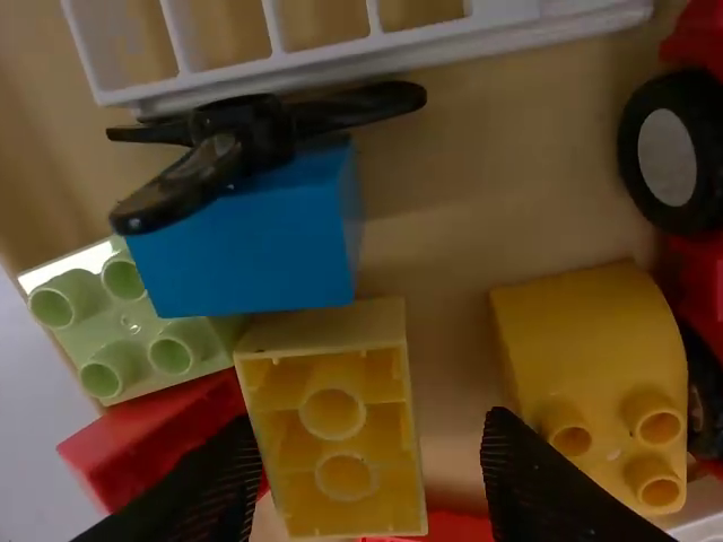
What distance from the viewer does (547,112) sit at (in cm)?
8.7

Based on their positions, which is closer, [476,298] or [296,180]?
[296,180]

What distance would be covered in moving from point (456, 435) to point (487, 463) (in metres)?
0.024

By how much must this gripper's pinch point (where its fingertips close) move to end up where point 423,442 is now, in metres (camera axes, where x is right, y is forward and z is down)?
(0.013, 0.022, 0.010)

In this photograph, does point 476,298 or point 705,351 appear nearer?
point 705,351

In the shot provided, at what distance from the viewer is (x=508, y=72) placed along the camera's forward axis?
85mm

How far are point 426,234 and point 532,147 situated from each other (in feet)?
0.092

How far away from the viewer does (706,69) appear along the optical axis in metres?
0.067

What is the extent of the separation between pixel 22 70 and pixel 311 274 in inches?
3.10

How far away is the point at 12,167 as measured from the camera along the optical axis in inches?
3.74

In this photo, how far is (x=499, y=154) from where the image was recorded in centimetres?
9.0

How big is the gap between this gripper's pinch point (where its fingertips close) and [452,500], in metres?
0.046

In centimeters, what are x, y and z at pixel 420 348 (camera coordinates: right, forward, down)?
(1.2, 10.7, 1.8)

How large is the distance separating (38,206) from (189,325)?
0.048 metres

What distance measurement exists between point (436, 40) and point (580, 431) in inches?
3.03

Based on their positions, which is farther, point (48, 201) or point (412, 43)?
point (48, 201)

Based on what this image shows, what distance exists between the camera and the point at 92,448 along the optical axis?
3.34 inches

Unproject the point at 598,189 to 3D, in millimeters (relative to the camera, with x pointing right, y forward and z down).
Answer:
(48, 92, -18)

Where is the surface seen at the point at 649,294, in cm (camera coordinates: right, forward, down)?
(5.5, 8.7, 0.4)

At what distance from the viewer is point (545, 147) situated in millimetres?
89

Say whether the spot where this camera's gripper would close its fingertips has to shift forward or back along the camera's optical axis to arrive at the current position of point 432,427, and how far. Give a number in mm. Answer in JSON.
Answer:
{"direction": "forward", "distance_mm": 20}

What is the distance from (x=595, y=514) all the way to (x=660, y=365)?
0.131 feet

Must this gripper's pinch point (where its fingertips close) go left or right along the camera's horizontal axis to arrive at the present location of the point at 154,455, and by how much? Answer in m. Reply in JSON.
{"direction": "left", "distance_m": 0.043}

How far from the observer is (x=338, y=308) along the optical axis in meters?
0.094

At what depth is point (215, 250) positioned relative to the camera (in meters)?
0.065
